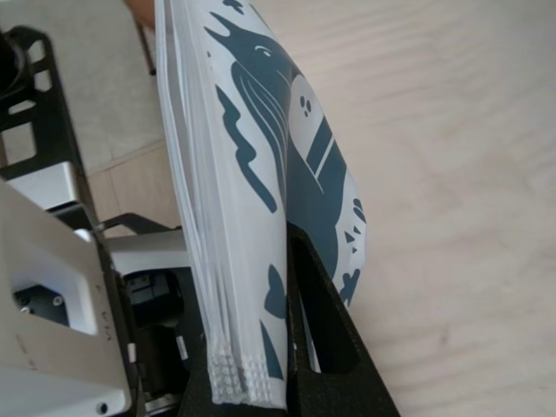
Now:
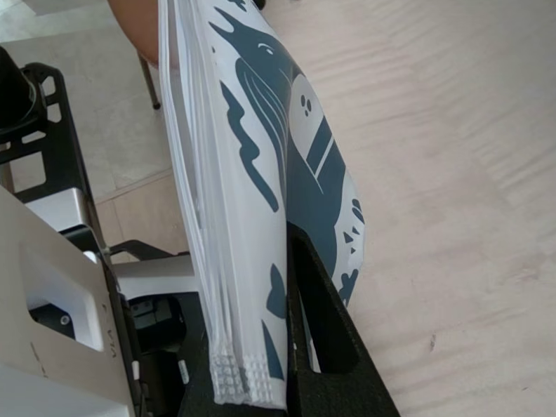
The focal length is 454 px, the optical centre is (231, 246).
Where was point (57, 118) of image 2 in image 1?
[45, 86]
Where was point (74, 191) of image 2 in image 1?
[64, 165]
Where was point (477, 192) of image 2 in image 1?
[497, 175]
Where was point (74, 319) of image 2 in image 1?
[66, 300]
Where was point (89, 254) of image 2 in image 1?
[81, 232]
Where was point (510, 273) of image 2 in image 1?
[530, 264]
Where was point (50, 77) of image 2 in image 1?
[38, 41]
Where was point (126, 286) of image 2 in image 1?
[121, 262]
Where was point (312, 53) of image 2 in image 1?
[317, 19]
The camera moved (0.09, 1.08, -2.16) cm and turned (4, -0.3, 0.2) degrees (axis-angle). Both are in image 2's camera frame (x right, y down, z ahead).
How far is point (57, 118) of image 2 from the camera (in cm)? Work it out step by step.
Match in image 1: (45, 86)
Lens distortion: small
Without the rotation = (45, 86) rotated by (-4, 0.3, -0.2) degrees = (51, 122)
Disparity in x = 51 - 57 = -6 px, too small to triangulate
Depth by eye ~ 60.1 cm
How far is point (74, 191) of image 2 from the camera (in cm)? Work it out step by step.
Match in image 1: (64, 165)
Lens distortion: small
Without the rotation = (64, 165) rotated by (-4, 0.3, -0.2) degrees = (68, 198)
Disparity in y = 198 - 191 = 7 px, too small to triangulate
Depth by eye ~ 54.7 cm
